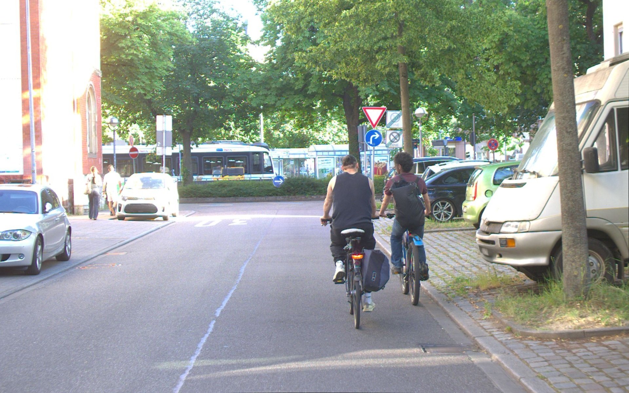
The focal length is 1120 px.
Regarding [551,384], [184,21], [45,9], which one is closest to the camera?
[551,384]

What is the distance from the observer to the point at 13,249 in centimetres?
1716

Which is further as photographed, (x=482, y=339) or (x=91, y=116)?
(x=91, y=116)

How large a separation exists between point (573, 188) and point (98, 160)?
1258 inches

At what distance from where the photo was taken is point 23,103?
34.6 m

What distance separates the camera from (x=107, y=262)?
2007 cm

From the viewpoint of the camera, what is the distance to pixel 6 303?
14.4 m

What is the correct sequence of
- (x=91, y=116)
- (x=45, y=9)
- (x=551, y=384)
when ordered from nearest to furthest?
1. (x=551, y=384)
2. (x=45, y=9)
3. (x=91, y=116)

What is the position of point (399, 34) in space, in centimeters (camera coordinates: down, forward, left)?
(-328, 2352, -183)

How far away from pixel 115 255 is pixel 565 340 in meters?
13.3

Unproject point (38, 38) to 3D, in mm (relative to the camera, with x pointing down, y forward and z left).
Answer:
(-4719, 34517, 8419)

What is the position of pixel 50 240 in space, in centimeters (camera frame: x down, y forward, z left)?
(76, 1804, 421)

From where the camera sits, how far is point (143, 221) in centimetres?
3355

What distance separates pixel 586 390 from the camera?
308 inches

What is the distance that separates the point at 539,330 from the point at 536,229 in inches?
85.1

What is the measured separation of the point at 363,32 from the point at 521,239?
40.4ft

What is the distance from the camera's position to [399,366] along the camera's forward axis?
9.16 metres

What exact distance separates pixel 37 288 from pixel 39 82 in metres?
19.6

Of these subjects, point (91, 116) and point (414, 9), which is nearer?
point (414, 9)

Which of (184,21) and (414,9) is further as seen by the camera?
(184,21)

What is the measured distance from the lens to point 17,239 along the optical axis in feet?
56.5

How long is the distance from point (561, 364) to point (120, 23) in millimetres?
39944

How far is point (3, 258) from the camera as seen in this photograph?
686 inches
